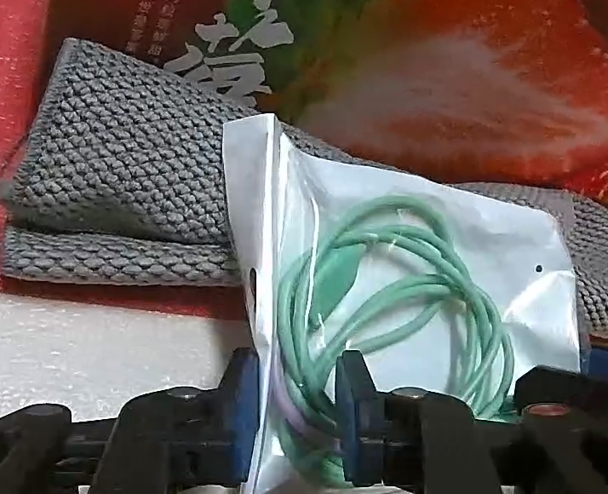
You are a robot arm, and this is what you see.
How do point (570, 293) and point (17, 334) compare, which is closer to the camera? point (17, 334)
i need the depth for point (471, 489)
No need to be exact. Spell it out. eight centimetres
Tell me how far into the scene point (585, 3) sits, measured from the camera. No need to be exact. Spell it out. nineteen centimetres
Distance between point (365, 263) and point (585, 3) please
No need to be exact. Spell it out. twelve centimetres
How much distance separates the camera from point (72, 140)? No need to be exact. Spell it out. sixteen centimetres
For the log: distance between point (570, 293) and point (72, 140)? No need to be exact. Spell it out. seventeen centimetres
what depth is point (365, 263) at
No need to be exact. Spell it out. nineteen centimetres
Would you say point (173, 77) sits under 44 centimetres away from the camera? yep
